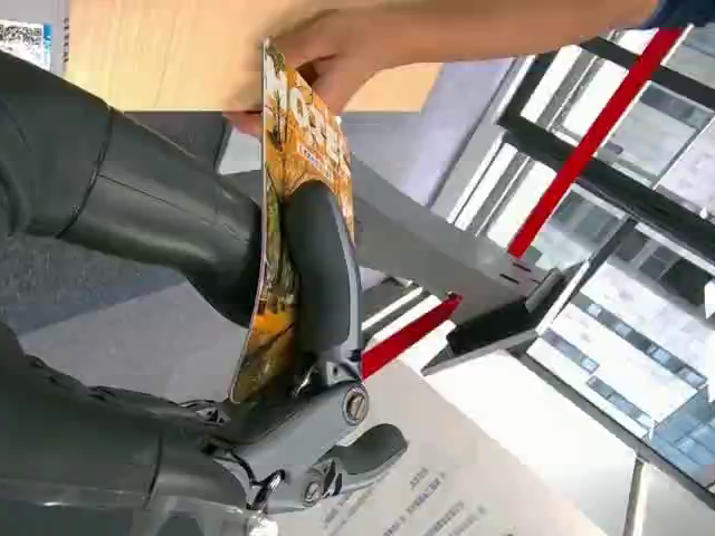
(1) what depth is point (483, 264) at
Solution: about 124.1 cm
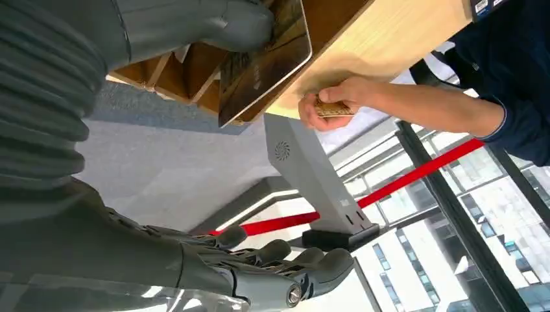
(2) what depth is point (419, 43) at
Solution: about 43.8 cm
